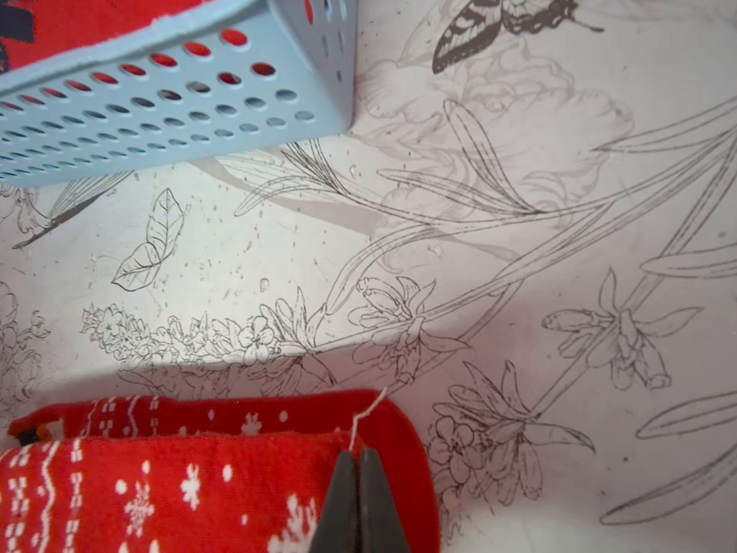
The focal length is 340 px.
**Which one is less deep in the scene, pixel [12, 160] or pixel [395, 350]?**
pixel [395, 350]

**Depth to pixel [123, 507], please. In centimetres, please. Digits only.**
12

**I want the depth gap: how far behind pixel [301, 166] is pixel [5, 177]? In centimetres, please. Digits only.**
5

